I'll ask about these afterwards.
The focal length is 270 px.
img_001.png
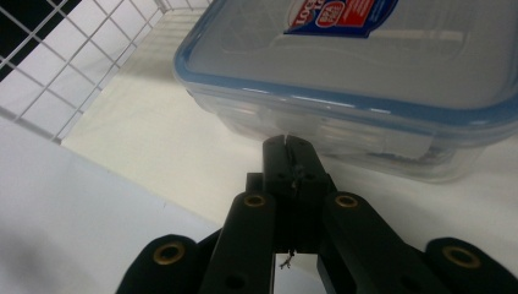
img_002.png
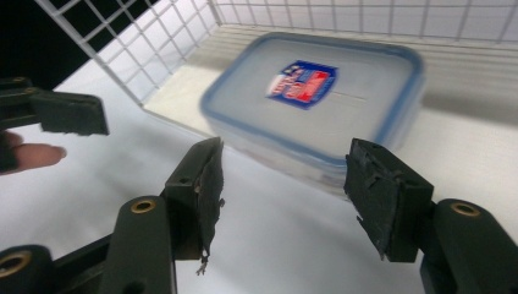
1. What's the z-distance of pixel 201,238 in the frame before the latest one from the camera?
Approximately 135 mm.
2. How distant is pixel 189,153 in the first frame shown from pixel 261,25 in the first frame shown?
About 82 mm, straight-line.
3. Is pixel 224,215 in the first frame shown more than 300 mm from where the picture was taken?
no
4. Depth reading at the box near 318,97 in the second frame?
151 mm or so.
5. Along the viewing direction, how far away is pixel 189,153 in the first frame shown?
Roughly 155 mm from the viewpoint.
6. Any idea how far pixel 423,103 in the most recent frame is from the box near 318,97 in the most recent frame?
Somewhere around 91 mm.
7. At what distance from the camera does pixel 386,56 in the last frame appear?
Pixel 386,56 in the last frame sits about 155 mm away.
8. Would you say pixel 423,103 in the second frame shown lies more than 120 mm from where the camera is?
yes
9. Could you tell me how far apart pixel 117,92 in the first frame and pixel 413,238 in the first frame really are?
Close to 221 mm.
